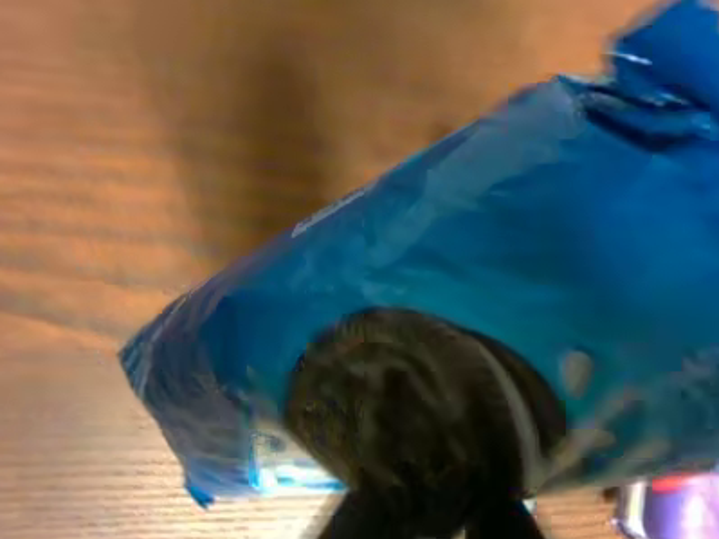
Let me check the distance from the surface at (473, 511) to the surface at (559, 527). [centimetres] 20.3 cm.
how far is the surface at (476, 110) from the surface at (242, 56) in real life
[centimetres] 9.1 cm.
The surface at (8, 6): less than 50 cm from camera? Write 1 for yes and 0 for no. 1
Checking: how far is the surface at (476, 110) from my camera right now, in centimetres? 23.1 cm.
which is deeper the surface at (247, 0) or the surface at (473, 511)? The surface at (247, 0).
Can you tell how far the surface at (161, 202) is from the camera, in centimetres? 21.7 cm.
